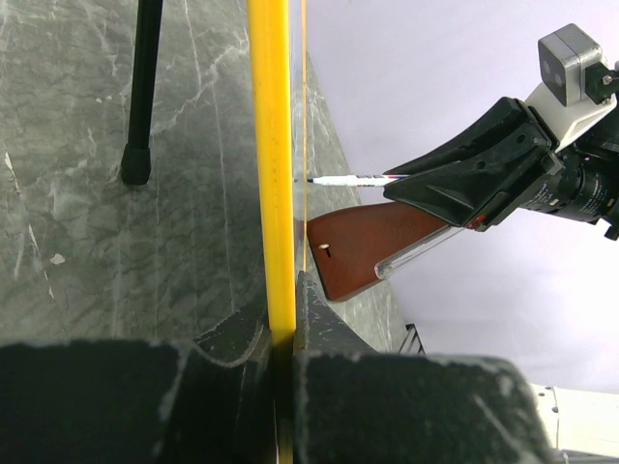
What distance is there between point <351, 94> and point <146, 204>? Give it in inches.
About 23.5 inches, straight-line.
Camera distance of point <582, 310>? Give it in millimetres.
Estimated at 644 millimetres.
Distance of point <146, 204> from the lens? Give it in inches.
The depth is 10.5 inches.
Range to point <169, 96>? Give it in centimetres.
32.8 centimetres or so.
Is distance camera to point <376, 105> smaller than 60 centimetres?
no
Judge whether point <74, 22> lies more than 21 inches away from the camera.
no
